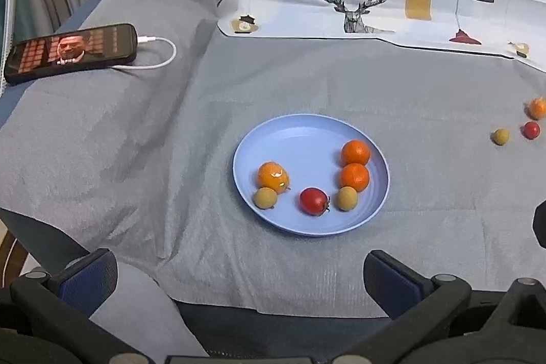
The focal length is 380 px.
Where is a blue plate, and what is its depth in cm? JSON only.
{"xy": [305, 143], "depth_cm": 50.4}
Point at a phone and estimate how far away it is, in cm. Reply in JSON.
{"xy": [104, 46], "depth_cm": 39.8}
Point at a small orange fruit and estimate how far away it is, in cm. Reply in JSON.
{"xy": [354, 175], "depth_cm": 44.2}
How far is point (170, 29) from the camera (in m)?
0.496
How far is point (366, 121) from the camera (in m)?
0.545
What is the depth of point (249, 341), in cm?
39.5
